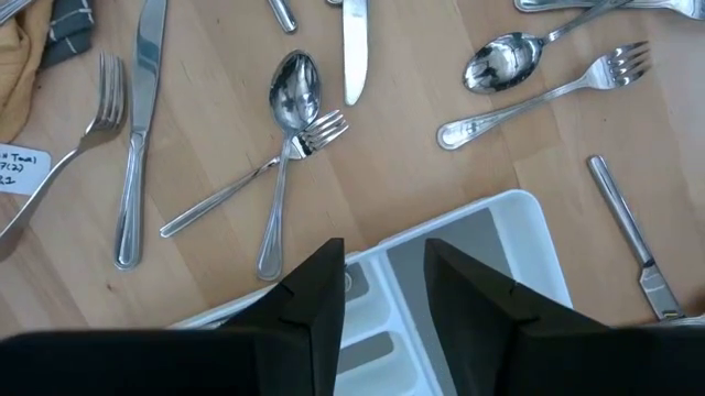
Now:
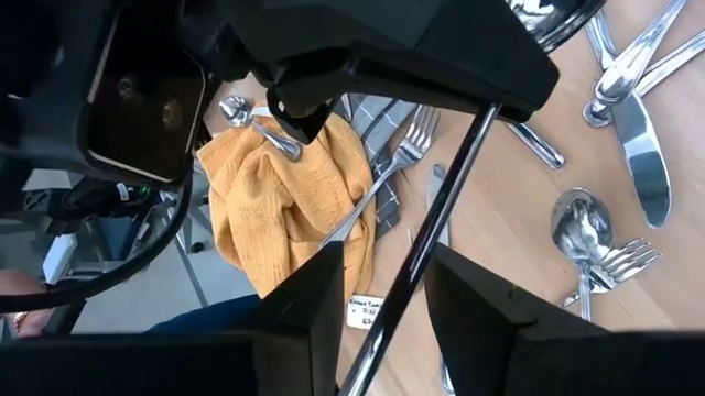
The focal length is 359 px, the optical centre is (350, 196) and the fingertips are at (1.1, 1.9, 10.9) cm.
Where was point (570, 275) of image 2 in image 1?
[275, 141]
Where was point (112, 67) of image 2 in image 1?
out of view
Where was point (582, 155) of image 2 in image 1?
[312, 27]
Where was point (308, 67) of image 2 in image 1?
out of view
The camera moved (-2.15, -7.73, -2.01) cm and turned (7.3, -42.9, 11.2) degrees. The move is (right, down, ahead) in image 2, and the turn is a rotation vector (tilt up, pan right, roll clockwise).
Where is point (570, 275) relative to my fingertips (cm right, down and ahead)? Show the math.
In image 1: (275, 141)
Lens distortion: small
With the camera's turn undone = (275, 141) rotated by (-7.3, 42.9, -11.2) degrees = (558, 173)
Disparity in y = 173 - 275 = -102 px
Pixels from centre = 173 - 196 = -23 px
Depth = (focal length · move down - pixels from centre · move ahead) / disparity = (359 · (-7.73) - (-23) · (-2.01)) / (-102) = (-2775.07 - 46.23) / (-102) = -2821.3 / (-102) = 27.7 cm
Right of the camera ≈ 17.2 cm
Down from the camera ≈ 6.2 cm
Offset = (right, down, depth) - fingertips = (17.2, 6.2, 27.7) - (1.1, 1.9, 10.9) = (16.1, 4.3, 16.8) cm
Is that point where the fingertips would close? no
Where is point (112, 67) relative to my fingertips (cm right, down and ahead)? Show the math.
In image 1: out of view, so can't triangulate
Depth by eye ≈ 9.2 cm
Right of the camera = (x - centre x) · depth / focal length = (112 - 350) · 9.2 / 359 = -6.1 cm
Down from the camera = (y - centre y) · depth / focal length = (67 - 196) · 9.2 / 359 = -3.3 cm
Offset = (right, down, depth) - fingertips = (-6.1, -3.3, 9.2) - (1.1, 1.9, 10.9) = (-7.2, -5.2, -1.7) cm
Is that point where the fingertips would close? no
